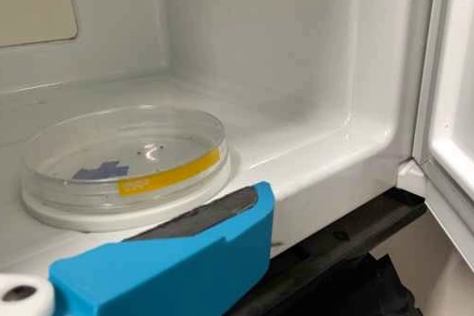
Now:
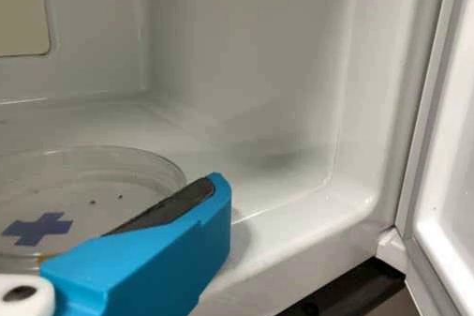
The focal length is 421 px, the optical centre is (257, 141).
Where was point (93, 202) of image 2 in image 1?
[138, 153]
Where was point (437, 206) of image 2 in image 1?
[449, 126]
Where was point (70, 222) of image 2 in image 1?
[127, 167]
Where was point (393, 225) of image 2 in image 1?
[411, 157]
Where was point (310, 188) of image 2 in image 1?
[331, 131]
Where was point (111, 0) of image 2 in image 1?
out of view
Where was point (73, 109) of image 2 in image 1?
[104, 87]
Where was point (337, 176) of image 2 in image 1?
[355, 118]
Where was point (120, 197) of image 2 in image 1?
[161, 147]
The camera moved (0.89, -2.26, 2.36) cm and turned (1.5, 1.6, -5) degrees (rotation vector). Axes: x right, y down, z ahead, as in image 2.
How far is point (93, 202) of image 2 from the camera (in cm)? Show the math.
Match in image 1: (138, 153)
Lens distortion: small
With the camera's turn undone = (138, 153) rotated by (-1.5, -1.6, 5) degrees = (124, 153)
Parallax in y = 153 - 202 = -49 px
Pixels from centre = 153 - 141 = 12 px
Depth = (focal length * move down - pixels from centre * move ahead) / parallax = (421 * (-2.26) - 12 * 2.36) / (-49) = (-951.46 - 28.32) / (-49) = -979.78 / (-49) = 20.0 cm
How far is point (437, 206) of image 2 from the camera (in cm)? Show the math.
Match in image 1: (449, 126)
Lens distortion: small
With the camera's turn undone = (449, 126) rotated by (-1.5, -1.6, 5) degrees = (435, 153)
Parallax in y = 153 - 206 = -53 px
Pixels from centre = 153 - 141 = 12 px
Depth = (focal length * move down - pixels from centre * move ahead) / parallax = (421 * (-2.26) - 12 * 2.36) / (-53) = (-951.46 - 28.32) / (-53) = -979.78 / (-53) = 18.5 cm
